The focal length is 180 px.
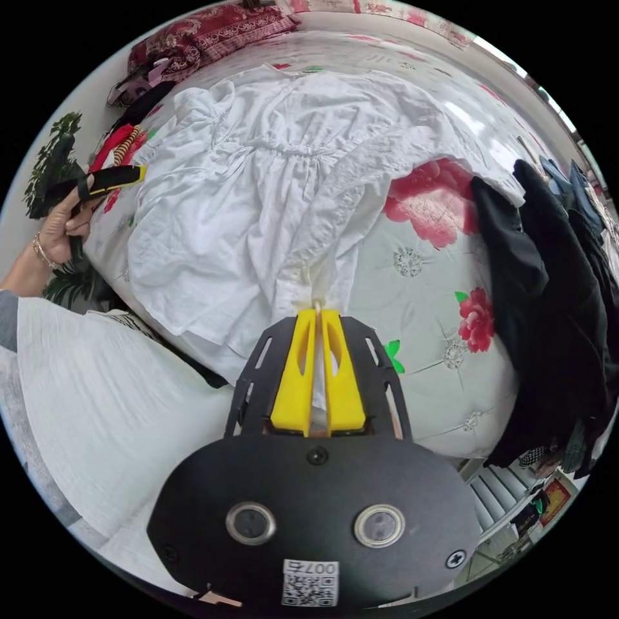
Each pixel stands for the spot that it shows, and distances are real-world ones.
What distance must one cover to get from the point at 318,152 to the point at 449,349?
313mm

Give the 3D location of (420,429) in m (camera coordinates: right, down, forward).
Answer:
(0.153, 0.159, 0.195)

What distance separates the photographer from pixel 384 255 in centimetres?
20.1

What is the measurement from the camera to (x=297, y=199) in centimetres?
19.1

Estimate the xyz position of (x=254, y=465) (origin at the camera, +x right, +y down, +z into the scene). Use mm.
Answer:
(-17, 44, 41)

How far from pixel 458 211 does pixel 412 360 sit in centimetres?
22.8

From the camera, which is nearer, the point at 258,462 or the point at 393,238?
the point at 258,462

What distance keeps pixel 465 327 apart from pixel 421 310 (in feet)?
0.248

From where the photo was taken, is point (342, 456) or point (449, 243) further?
point (449, 243)

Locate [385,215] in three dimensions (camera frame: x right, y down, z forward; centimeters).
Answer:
(9.5, -12.7, 19.9)

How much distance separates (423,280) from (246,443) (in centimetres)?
23.5

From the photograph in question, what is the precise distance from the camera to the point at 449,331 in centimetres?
19.2

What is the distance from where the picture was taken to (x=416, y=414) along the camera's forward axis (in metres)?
0.195

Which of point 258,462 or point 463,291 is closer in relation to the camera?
point 258,462

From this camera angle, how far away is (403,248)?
0.198 metres

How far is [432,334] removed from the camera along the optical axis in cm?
19.4

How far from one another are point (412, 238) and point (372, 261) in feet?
0.212

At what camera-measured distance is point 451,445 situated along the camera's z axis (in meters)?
0.192

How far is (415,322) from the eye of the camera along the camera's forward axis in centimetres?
19.7

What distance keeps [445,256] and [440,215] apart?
2.43 inches

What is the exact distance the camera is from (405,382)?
0.196 meters
